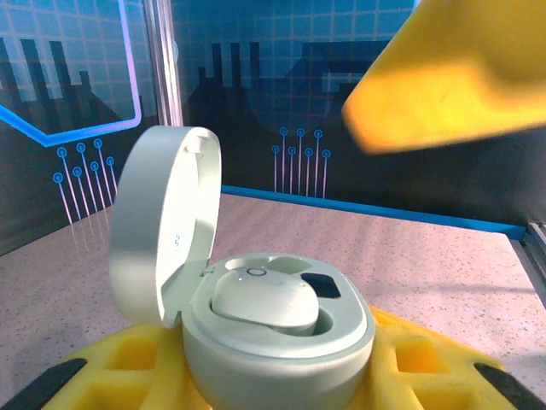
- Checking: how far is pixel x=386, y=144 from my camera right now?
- Around 9.0 centimetres
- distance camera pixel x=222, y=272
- Around 8.0 centimetres
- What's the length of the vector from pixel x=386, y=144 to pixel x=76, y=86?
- Around 62.8 centimetres
